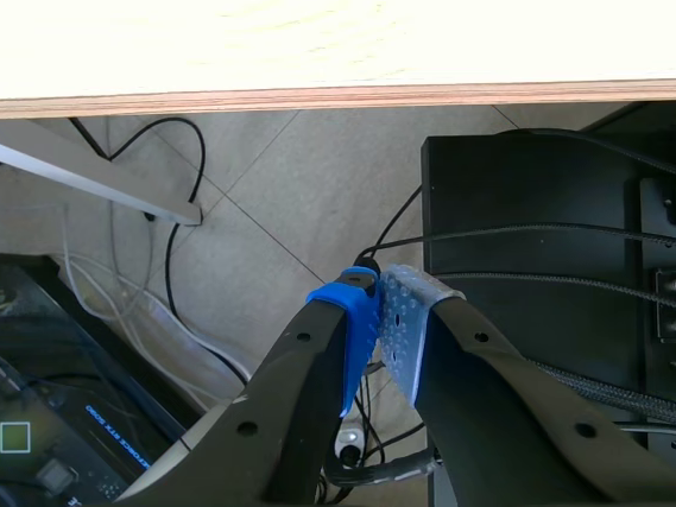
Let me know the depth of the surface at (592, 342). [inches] 14.1 in.
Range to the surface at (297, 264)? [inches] 34.5 in.
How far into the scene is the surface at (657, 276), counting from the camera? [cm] 34.3 cm.
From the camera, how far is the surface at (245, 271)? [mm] 880 mm.
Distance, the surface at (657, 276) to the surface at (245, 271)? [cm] 67.7 cm.
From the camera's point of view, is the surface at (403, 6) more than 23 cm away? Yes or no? No.
